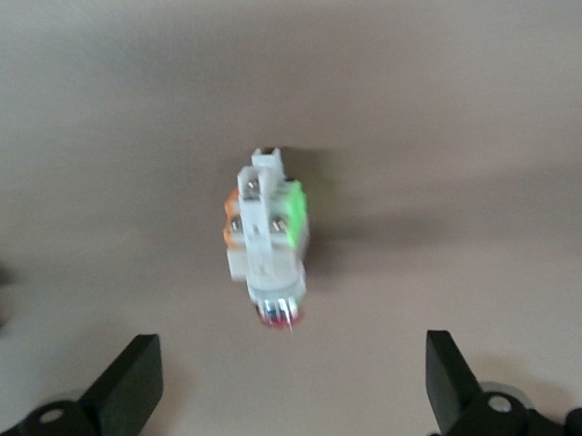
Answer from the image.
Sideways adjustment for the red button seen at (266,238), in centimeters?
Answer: 1.4 cm left, more or less.
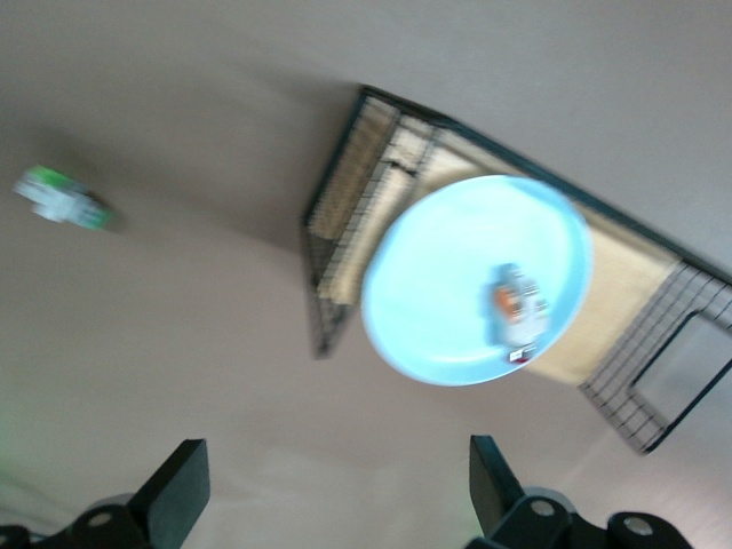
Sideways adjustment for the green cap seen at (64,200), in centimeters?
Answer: 27.0 cm left, more or less.
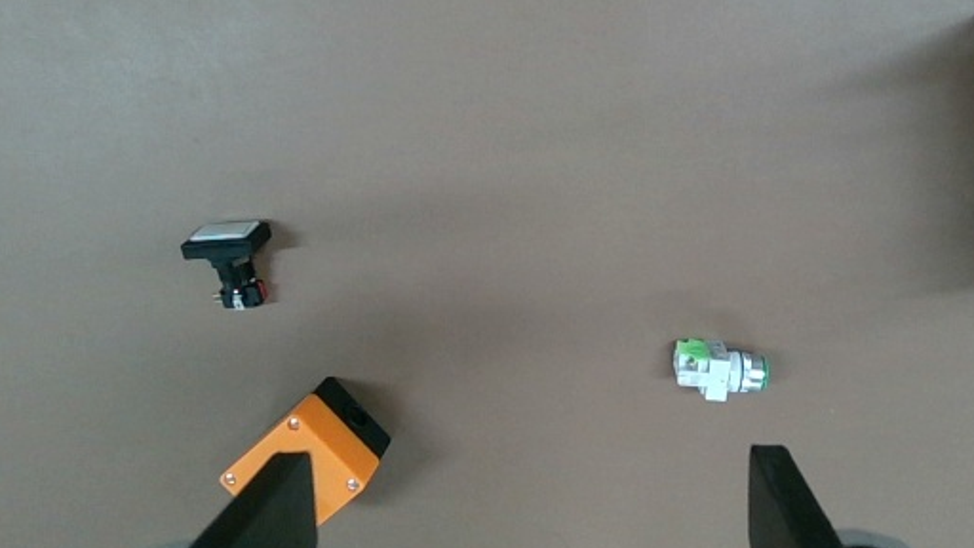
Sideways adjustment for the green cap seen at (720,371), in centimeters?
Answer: 10.3 cm right, more or less.
